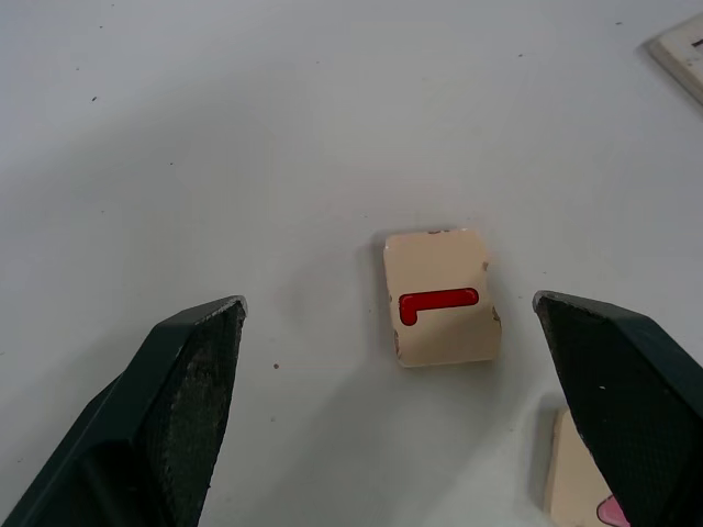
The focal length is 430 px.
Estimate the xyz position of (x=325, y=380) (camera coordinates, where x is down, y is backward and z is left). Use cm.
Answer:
(2.9, -10.8, 0.6)

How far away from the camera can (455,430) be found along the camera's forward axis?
4.08 inches

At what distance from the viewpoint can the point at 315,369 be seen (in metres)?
0.109

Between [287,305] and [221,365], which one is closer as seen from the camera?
[221,365]

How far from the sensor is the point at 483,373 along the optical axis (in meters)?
0.107

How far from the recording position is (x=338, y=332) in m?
0.112

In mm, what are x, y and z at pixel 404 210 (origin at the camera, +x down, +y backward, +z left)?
(-15, -123, -15)

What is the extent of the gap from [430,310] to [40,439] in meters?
0.102

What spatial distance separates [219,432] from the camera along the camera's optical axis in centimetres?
8.2

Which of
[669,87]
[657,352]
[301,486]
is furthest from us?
[669,87]

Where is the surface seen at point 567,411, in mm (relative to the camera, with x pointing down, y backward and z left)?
(35, -103, -52)

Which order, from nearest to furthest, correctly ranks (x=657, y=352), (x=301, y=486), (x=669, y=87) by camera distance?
(x=657, y=352)
(x=301, y=486)
(x=669, y=87)

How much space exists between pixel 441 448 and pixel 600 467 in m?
0.035

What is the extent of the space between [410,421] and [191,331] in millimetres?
58

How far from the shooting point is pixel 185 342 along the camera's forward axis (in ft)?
0.230

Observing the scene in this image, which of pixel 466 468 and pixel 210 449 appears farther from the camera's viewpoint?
pixel 466 468

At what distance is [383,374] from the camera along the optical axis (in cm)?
10.8

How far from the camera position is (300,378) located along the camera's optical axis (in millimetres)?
109

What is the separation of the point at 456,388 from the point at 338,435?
1.21 inches

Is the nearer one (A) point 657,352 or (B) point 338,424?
(A) point 657,352

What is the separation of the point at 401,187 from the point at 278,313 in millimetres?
50

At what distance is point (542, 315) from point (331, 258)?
0.055 m

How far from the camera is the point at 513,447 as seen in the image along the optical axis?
10.2 cm
